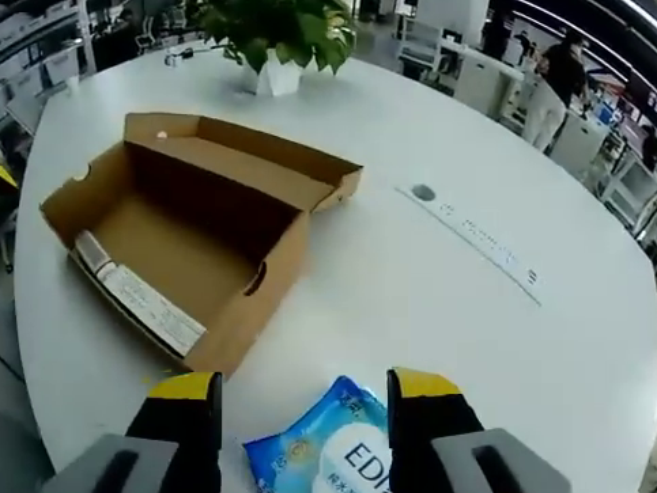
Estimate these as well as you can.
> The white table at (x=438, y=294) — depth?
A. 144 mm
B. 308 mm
B. 308 mm
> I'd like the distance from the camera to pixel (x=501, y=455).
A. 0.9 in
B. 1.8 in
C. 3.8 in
B. 1.8 in
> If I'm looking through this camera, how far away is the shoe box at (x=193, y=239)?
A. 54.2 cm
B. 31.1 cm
B. 31.1 cm
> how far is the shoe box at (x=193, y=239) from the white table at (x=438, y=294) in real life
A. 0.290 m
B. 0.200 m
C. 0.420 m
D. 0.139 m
A. 0.290 m
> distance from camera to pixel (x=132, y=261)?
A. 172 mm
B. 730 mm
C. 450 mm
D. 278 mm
D. 278 mm
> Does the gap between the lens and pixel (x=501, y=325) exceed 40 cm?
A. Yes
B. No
B. No
